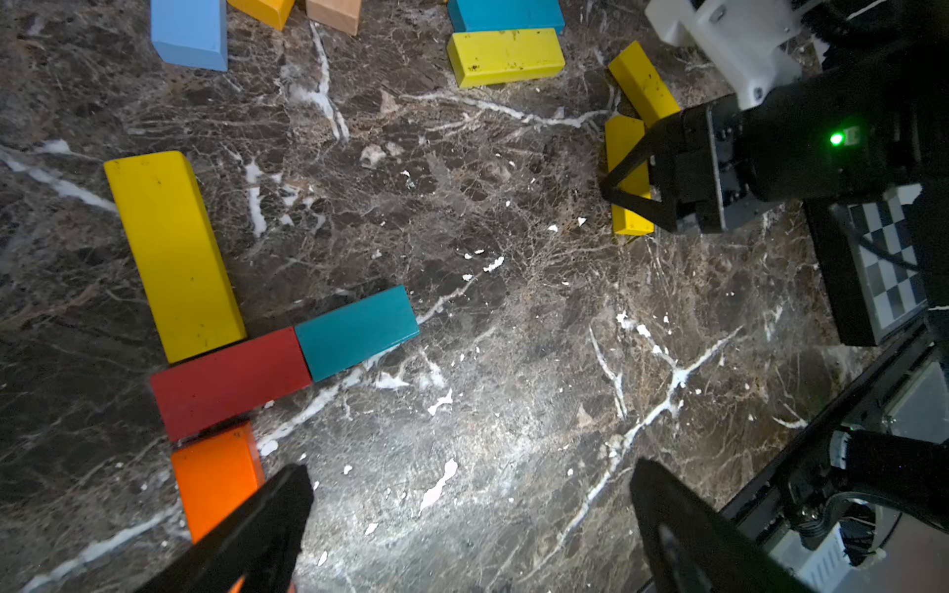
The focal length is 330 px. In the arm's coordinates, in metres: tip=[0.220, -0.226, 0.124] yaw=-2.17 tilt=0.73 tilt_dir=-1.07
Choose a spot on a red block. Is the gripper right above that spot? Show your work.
Red block: at (231, 382)
Where the gripper would land: (395, 410)
Offset right in the picture ≈ -0.079 m
Offset up in the picture ≈ 0.019 m
Picture right, in the arm's axes = (cos(yaw), sin(yaw)) = (cos(-2.17), sin(-2.17)) = (-0.564, -0.826)
Picture up, in the arm's axes = (-sin(yaw), cos(yaw)) = (0.826, -0.564)
Move = offset right · picture right + offset up · picture up = -0.079 · (-0.564, -0.826) + 0.019 · (0.826, -0.564) = (0.060, 0.055) m
New position = tip + move = (0.220, -0.226) + (0.060, 0.055) = (0.280, -0.171) m
Length of the move = √(0.060² + 0.055²) = 0.081 m
Lined up (within 0.02 m)? 0.081 ≥ 0.02, so no
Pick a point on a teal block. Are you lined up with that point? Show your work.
Teal block: at (357, 330)
Where the gripper would land: (395, 410)
Offset right in the picture ≈ -0.025 m
Offset up in the picture ≈ 0.042 m
Picture right, in the arm's axes = (cos(yaw), sin(yaw)) = (cos(-2.17), sin(-2.17)) = (-0.564, -0.826)
Picture up, in the arm's axes = (-sin(yaw), cos(yaw)) = (0.826, -0.564)
Move = offset right · picture right + offset up · picture up = -0.025 · (-0.564, -0.826) + 0.042 · (0.826, -0.564) = (0.049, -0.003) m
New position = tip + move = (0.220, -0.226) + (0.049, -0.003) = (0.269, -0.229) m
Length of the move = √(0.049² + (-0.003)²) = 0.049 m
Lined up (within 0.02 m)? 0.049 ≥ 0.02, so no
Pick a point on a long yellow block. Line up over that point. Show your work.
Long yellow block: at (174, 252)
Where the gripper would land: (395, 410)
Offset right in the picture ≈ -0.108 m
Offset up in the picture ≈ 0.074 m
Picture right, in the arm's axes = (cos(yaw), sin(yaw)) = (cos(-2.17), sin(-2.17)) = (-0.564, -0.826)
Picture up, in the arm's axes = (-sin(yaw), cos(yaw)) = (0.826, -0.564)
Move = offset right · picture right + offset up · picture up = -0.108 · (-0.564, -0.826) + 0.074 · (0.826, -0.564) = (0.122, 0.047) m
New position = tip + move = (0.220, -0.226) + (0.122, 0.047) = (0.342, -0.179) m
Length of the move = √(0.122² + 0.047²) = 0.131 m
Lined up to begin with (within 0.02 m)? 0.131 ≥ 0.02, so no
